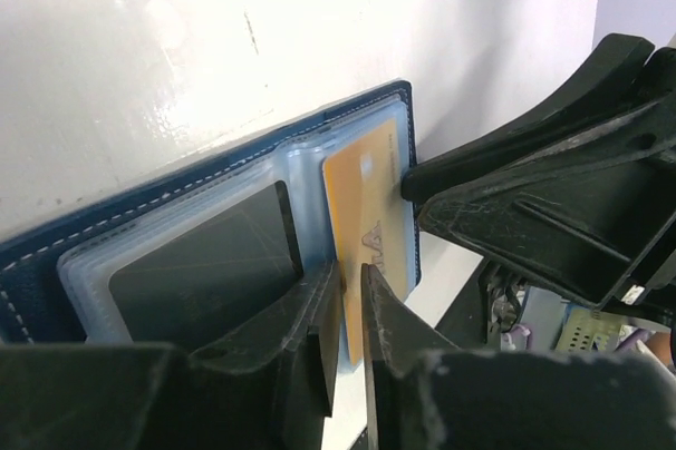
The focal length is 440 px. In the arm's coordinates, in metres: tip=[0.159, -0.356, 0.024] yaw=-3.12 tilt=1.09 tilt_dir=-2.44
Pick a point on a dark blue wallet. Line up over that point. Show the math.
Dark blue wallet: pixel (38, 313)
Going straight down, the gripper lands at: (312, 257)
Error right in the image ≈ -0.084 m
Error up in the image ≈ 0.015 m, ignoring height (the point only appears below the landing spot because of the viewpoint)
Image right, in the arm's axes = (cos(yaw), sin(yaw)) = (cos(-3.12), sin(-3.12)) = (-1.000, -0.022)
Image up, in the arm's axes = (-sin(yaw), cos(yaw)) = (0.022, -1.000)
Move = error right × image right + error up × image up = -0.084 × (-1.000, -0.022) + 0.015 × (0.022, -1.000) = (0.084, -0.013) m
New position = tip + move = (0.159, -0.356) + (0.084, -0.013) = (0.243, -0.369) m
Length of the move = √(0.084² + (-0.013)²) = 0.085 m
Lined up already (within 0.02 m)? 0.085 ≥ 0.02, so no
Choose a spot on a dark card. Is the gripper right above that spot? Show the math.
Dark card: pixel (202, 283)
Going straight down, the gripper lands at: (312, 257)
Error right in the image ≈ -0.048 m
Error up in the image ≈ 0.009 m, ignoring height (the point only appears below the landing spot because of the viewpoint)
Image right, in the arm's axes = (cos(yaw), sin(yaw)) = (cos(-3.12), sin(-3.12)) = (-1.000, -0.022)
Image up, in the arm's axes = (-sin(yaw), cos(yaw)) = (0.022, -1.000)
Move = error right × image right + error up × image up = -0.048 × (-1.000, -0.022) + 0.009 × (0.022, -1.000) = (0.048, -0.008) m
New position = tip + move = (0.159, -0.356) + (0.048, -0.008) = (0.207, -0.364) m
Length of the move = √(0.048² + (-0.008)²) = 0.049 m
Lined up (within 0.02 m)? 0.049 ≥ 0.02, so no
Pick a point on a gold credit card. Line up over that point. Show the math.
Gold credit card: pixel (363, 176)
Going straight down, the gripper lands at: (312, 257)
Error right in the image ≈ 0.020 m
Error up in the image ≈ 0.028 m
Image right, in the arm's axes = (cos(yaw), sin(yaw)) = (cos(-3.12), sin(-3.12)) = (-1.000, -0.022)
Image up, in the arm's axes = (-sin(yaw), cos(yaw)) = (0.022, -1.000)
Move = error right × image right + error up × image up = 0.020 × (-1.000, -0.022) + 0.028 × (0.022, -1.000) = (-0.019, -0.028) m
New position = tip + move = (0.159, -0.356) + (-0.019, -0.028) = (0.140, -0.384) m
Length of the move = √((-0.019)² + (-0.028)²) = 0.034 m
Lined up already (within 0.02 m)? 0.034 ≥ 0.02, so no
